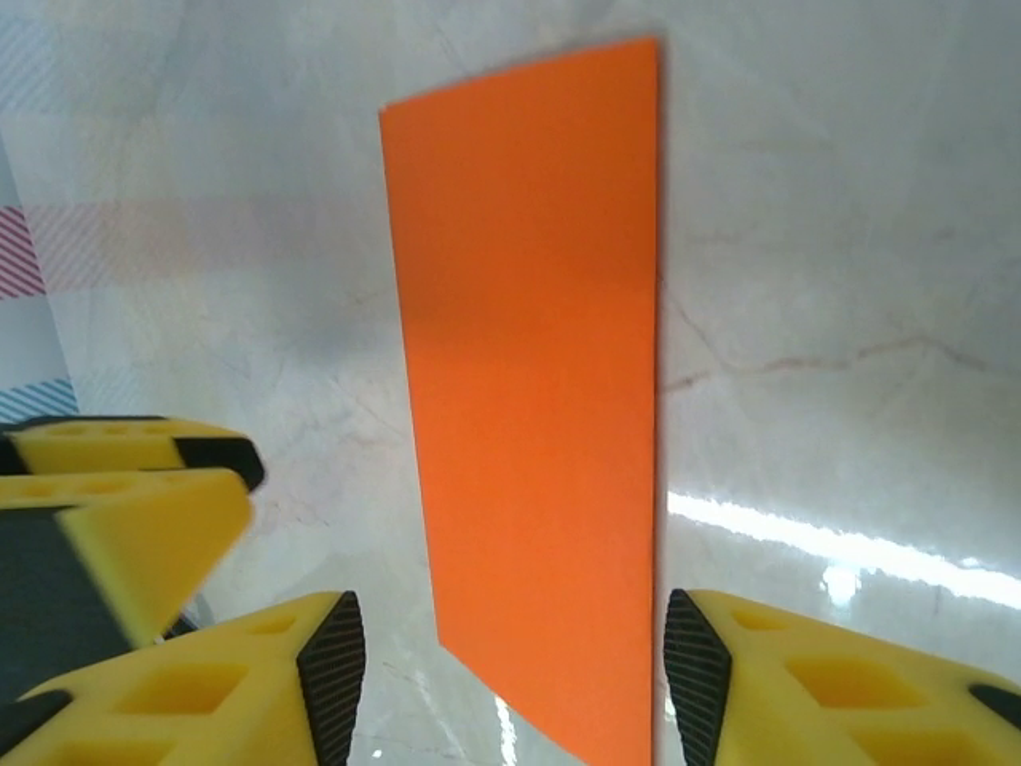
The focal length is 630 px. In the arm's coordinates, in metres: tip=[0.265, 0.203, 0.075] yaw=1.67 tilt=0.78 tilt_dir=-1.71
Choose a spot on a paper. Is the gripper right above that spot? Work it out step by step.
Paper: pixel (535, 399)
Going straight down, the gripper lands at: (719, 477)
Offset right in the picture ≈ -0.053 m
Offset up in the picture ≈ 0.007 m
Picture right, in the arm's axes = (cos(yaw), sin(yaw)) = (cos(1.67), sin(1.67)) = (-0.099, 0.995)
Picture up, in the arm's axes = (-sin(yaw), cos(yaw)) = (-0.995, -0.099)
Move = offset right × picture right + offset up × picture up = -0.053 × (-0.099, 0.995) + 0.007 × (-0.995, -0.099) = (-0.002, -0.053) m
New position = tip + move = (0.265, 0.203) + (-0.002, -0.053) = (0.263, 0.150) m
Length of the move = √((-0.002)² + (-0.053)²) = 0.053 m
Lined up (within 0.02 m)? 0.053 ≥ 0.02, so no
